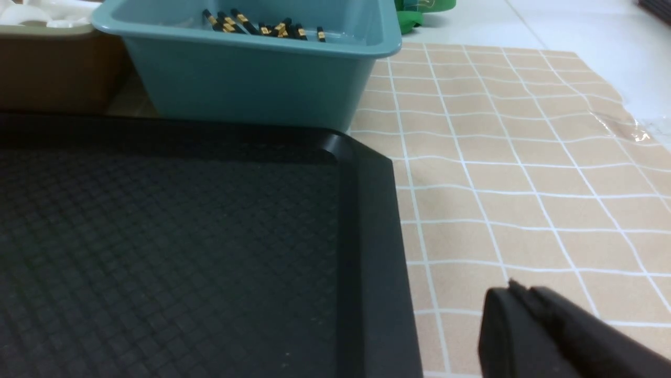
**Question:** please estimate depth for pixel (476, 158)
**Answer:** Roughly 17 in

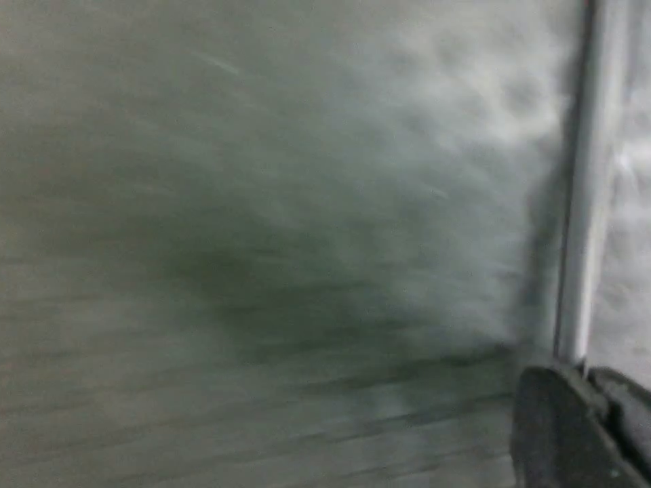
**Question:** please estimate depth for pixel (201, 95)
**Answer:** Roughly 5 in

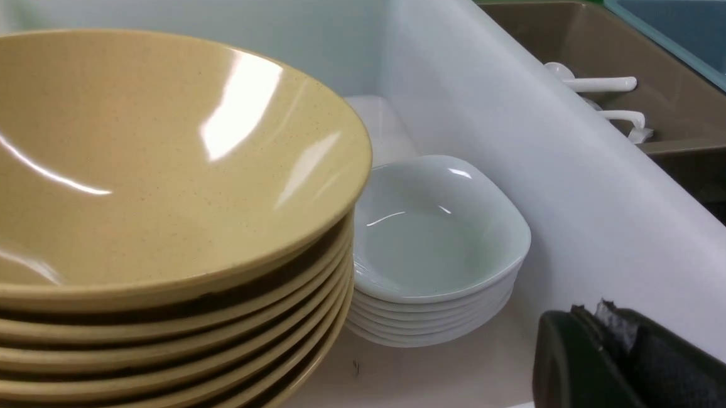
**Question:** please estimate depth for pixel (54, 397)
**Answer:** Roughly 7 in

